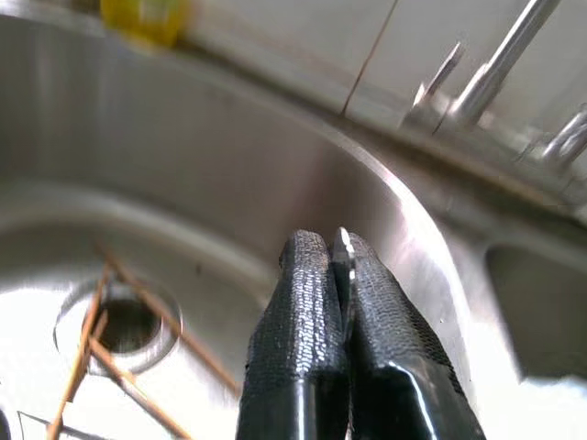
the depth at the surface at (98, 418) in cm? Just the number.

29.3

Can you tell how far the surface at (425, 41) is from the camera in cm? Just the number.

35.8

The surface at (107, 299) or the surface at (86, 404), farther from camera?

surface at (107, 299)

